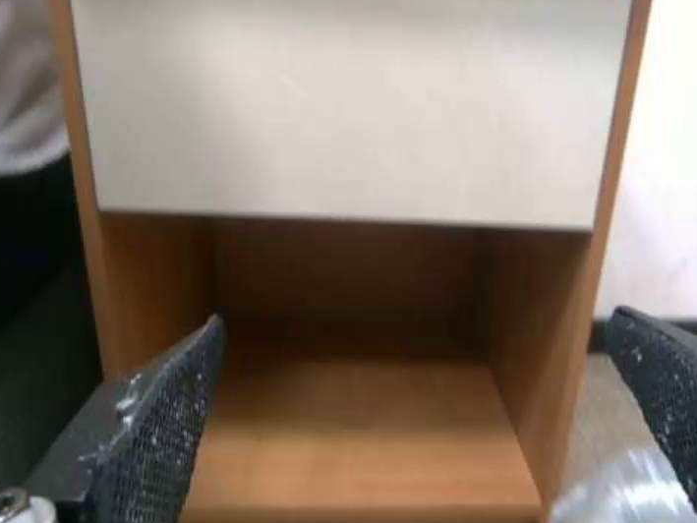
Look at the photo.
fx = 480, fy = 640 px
Is the spot at pixel (560, 411) farther from the camera than the spot at pixel (291, 137), or is it the other way around?
[a] the spot at pixel (291, 137)
[b] the spot at pixel (560, 411)
[b] the spot at pixel (560, 411)
Say the depth of the spot at pixel (540, 316).
[a] 92.2 cm
[b] 46.1 cm
[c] 23.1 cm
[d] 11.5 cm
[b] 46.1 cm
i need the depth for the spot at pixel (245, 308)
[a] 69.7 cm
[b] 31.9 cm
[c] 332.5 cm
[d] 152.3 cm
[a] 69.7 cm
Between the spot at pixel (474, 450) and the spot at pixel (416, 102), which is nearer the lens?
[a] the spot at pixel (474, 450)
[b] the spot at pixel (416, 102)
[b] the spot at pixel (416, 102)
quick q: the spot at pixel (501, 466) under 30 cm from the cam?
[a] Yes
[b] No
[b] No
Could you tell me how far apart the spot at pixel (416, 102) and the spot at pixel (501, 466) really are?
[a] 21.0 cm
[b] 29.7 cm
[b] 29.7 cm
